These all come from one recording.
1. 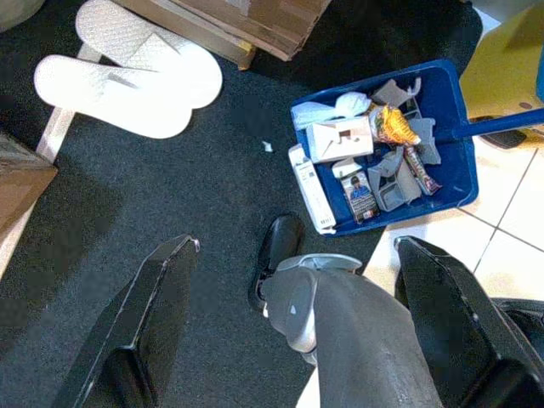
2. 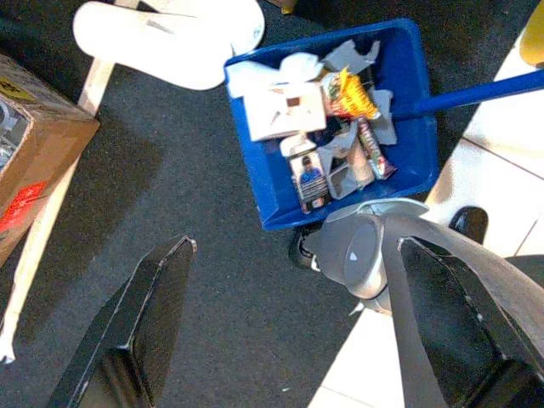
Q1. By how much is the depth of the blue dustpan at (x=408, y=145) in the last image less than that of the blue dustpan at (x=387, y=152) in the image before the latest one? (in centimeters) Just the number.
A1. 11.1

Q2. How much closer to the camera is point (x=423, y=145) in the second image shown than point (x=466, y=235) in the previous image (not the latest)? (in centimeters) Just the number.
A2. 21.6

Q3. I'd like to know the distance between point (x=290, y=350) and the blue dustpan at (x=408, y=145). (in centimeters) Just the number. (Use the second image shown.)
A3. 47.5

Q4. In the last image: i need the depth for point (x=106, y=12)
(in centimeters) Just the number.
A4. 58.2

